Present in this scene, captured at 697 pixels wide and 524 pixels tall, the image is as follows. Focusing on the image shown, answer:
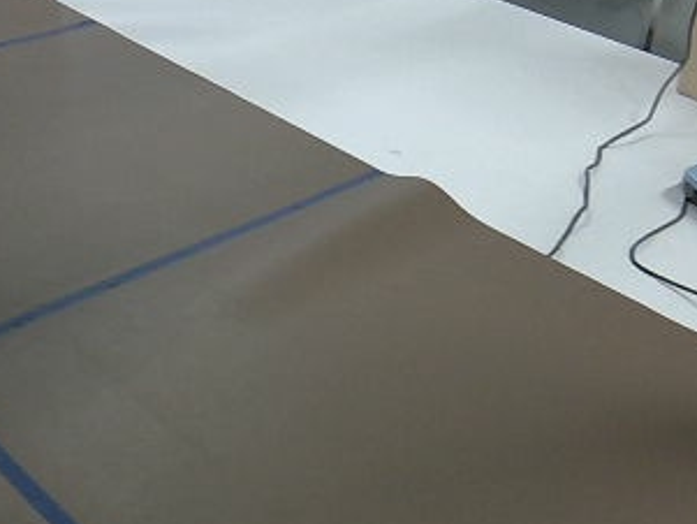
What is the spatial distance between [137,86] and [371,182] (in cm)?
25.8

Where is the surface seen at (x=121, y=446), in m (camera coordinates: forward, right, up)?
(0.566, -0.121, -0.098)

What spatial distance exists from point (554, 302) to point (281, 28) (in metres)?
0.794

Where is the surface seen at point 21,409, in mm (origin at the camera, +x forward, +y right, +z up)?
(584, -180, -81)

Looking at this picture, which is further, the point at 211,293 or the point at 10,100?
the point at 10,100

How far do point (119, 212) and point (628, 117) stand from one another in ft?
2.293

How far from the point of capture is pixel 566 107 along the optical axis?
49.55 inches

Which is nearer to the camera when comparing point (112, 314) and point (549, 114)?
point (112, 314)

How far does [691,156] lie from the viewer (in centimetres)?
117.4

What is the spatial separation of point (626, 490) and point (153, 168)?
44.1 cm

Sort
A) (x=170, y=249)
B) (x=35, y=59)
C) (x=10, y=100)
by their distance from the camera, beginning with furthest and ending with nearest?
(x=35, y=59), (x=10, y=100), (x=170, y=249)

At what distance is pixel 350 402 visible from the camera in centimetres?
61.3

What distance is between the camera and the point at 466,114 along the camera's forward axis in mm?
1218

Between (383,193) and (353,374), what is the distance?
0.745 ft

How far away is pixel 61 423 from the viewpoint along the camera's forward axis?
0.578 meters

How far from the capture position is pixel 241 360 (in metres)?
0.637

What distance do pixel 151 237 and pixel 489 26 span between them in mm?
849

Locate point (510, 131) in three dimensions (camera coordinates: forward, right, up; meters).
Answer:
(1.191, 0.178, 0.144)

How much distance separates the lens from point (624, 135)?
1.208 meters

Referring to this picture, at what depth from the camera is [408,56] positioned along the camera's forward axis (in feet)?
4.439

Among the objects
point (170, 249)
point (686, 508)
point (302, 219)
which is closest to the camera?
point (686, 508)

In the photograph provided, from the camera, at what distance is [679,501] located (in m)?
0.568
